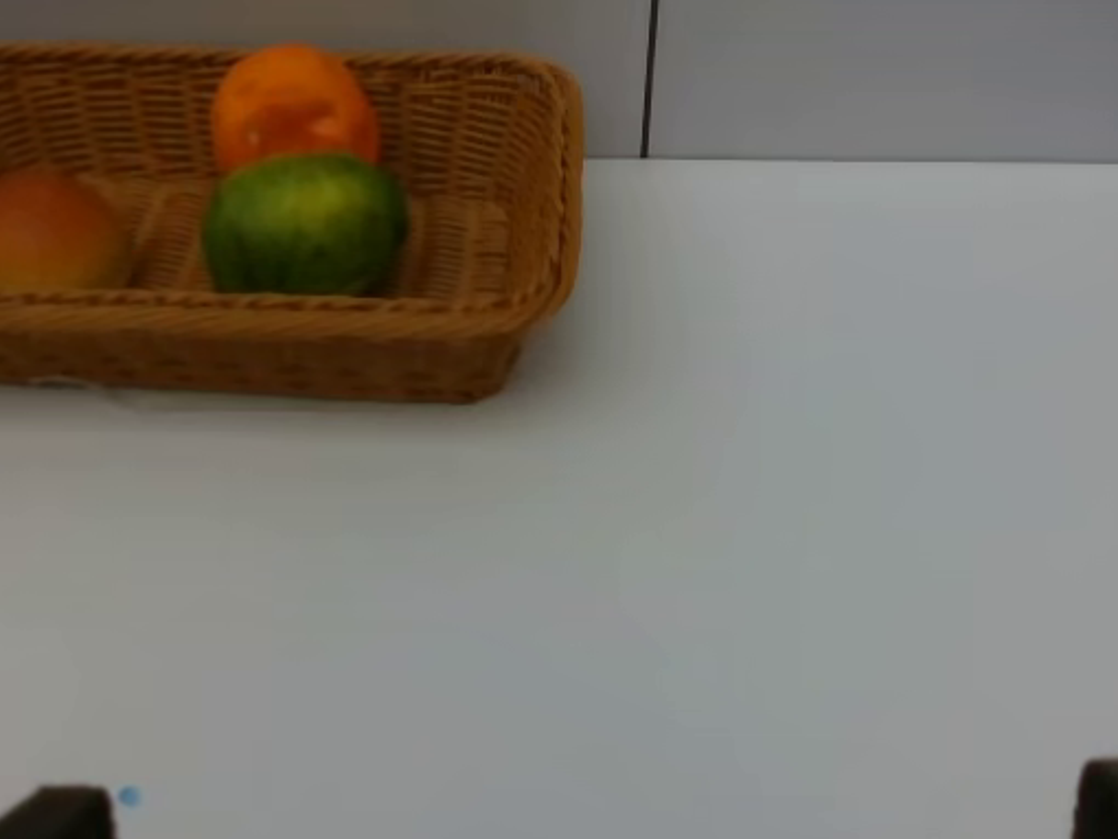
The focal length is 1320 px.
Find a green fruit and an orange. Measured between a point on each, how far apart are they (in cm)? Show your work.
Green fruit: pixel (297, 222), depth: about 51.9 cm
Orange: pixel (292, 99), depth: about 55.6 cm
Gap in the image plane: about 5.9 cm
Depth gap = 55.6 - 51.9 = 3.7 cm
Straight-line distance = sqrt(gap in the image plane^2 + depth gap^2) = sqrt(5.9^2 + 3.7^2) = 7.0 cm
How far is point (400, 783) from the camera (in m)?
0.424
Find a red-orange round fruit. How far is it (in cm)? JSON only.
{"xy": [38, 231], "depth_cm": 52.5}
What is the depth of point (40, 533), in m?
0.495
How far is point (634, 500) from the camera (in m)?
0.504
